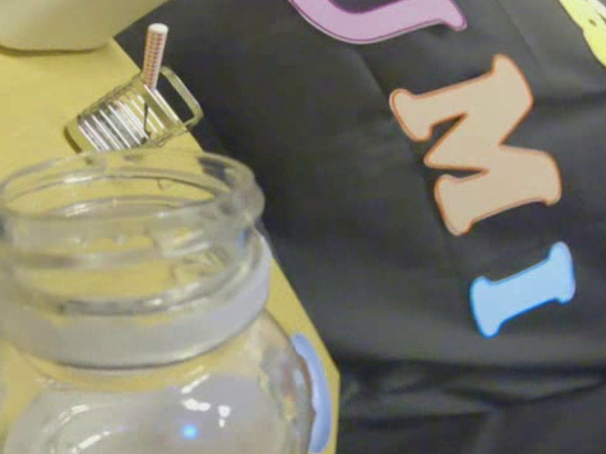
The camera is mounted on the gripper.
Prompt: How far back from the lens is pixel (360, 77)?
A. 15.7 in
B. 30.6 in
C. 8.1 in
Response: B.

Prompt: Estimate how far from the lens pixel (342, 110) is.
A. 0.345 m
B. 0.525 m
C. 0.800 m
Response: C.

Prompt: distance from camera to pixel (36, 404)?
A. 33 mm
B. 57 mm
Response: B.

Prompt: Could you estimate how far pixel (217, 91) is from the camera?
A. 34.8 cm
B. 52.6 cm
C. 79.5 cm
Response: C.

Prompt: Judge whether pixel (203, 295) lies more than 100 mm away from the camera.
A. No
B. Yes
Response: A.

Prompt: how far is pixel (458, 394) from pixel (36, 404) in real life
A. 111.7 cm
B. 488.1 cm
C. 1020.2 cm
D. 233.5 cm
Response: A.

